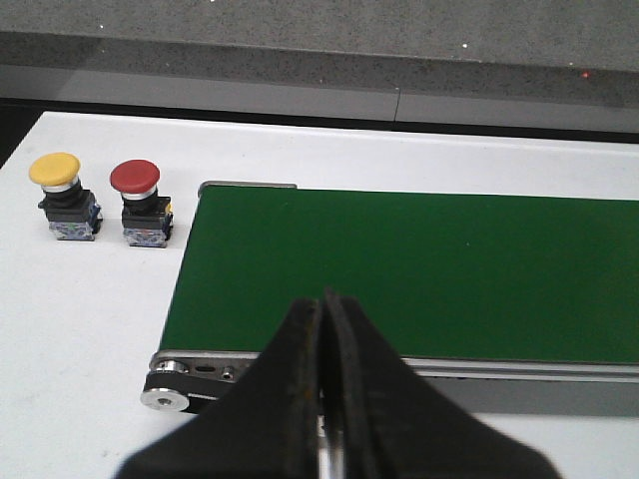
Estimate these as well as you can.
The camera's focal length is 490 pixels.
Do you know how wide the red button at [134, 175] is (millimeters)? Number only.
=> 38
